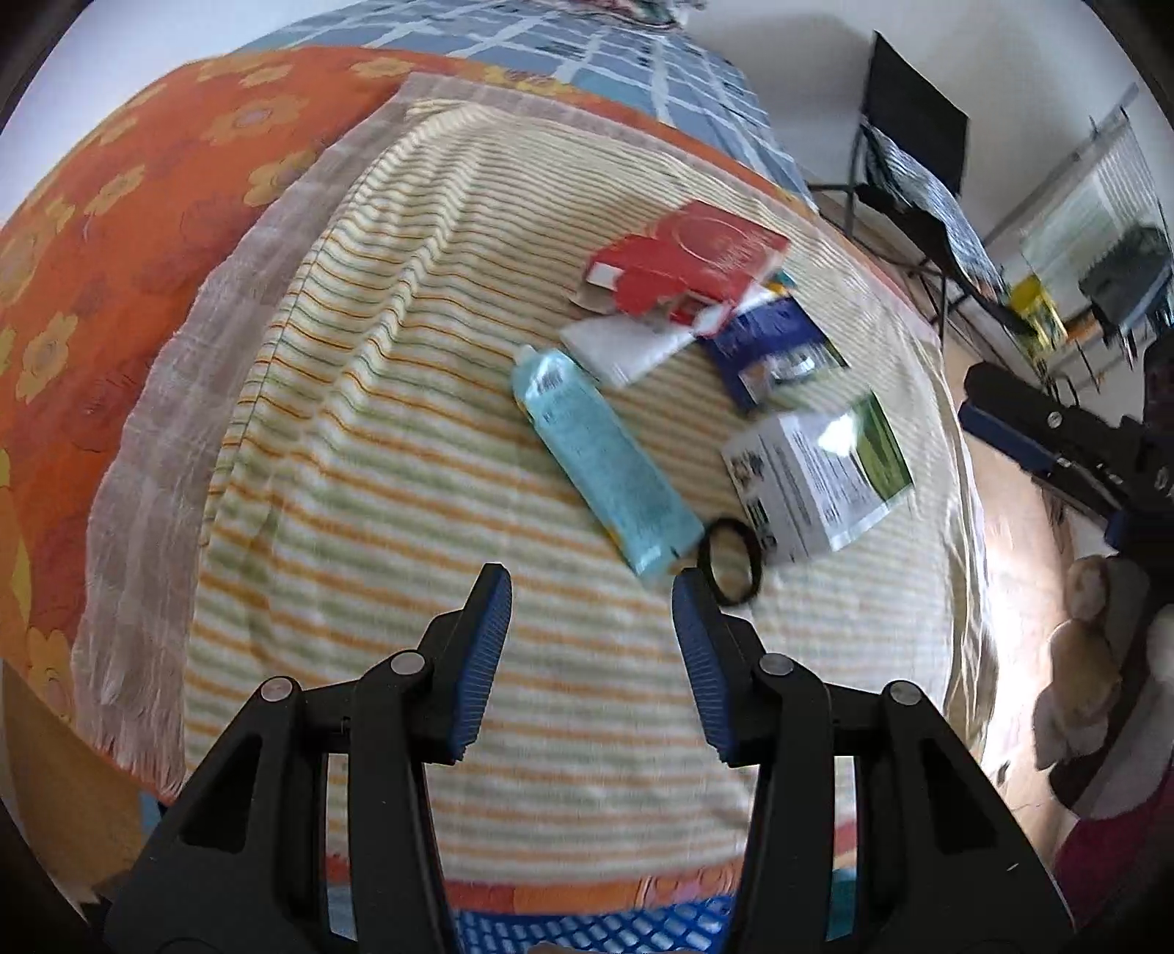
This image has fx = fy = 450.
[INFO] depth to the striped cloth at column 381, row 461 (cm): 15
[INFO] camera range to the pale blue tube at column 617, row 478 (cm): 18
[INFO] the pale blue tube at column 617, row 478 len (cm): 10
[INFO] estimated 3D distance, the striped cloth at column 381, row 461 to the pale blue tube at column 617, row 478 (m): 0.09
